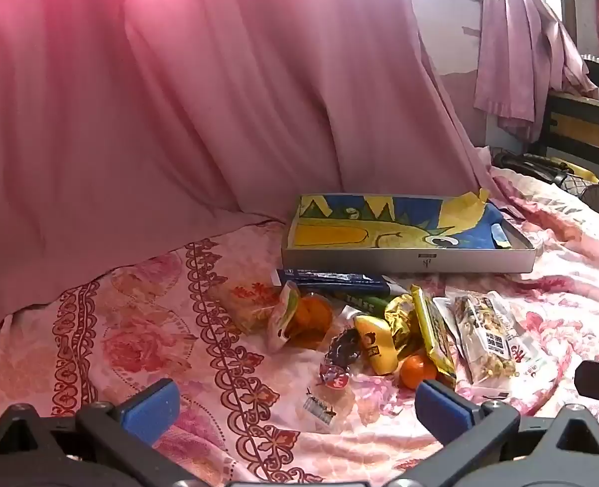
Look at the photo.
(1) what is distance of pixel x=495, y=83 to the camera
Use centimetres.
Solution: Around 85.6 cm
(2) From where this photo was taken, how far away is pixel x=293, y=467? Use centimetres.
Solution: Around 23.9 cm
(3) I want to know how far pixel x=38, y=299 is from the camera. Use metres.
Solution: Around 0.402 m
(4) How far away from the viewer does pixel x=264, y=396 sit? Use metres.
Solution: Around 0.298 m
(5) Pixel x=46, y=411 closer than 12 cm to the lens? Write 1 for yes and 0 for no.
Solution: 0
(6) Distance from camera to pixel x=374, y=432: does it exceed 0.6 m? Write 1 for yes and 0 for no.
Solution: 0
